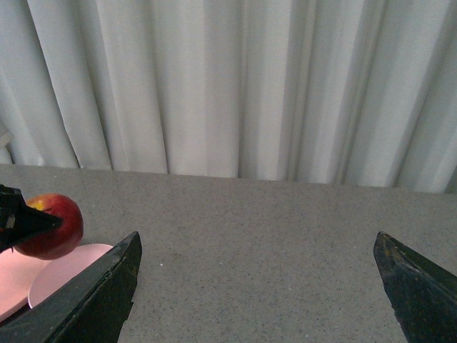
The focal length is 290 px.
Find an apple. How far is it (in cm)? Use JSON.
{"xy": [58, 242], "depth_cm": 32.3}
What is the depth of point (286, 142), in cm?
65.1
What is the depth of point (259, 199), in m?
0.614
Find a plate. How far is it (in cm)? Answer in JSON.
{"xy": [64, 268], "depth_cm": 40.9}
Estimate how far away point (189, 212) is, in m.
0.573
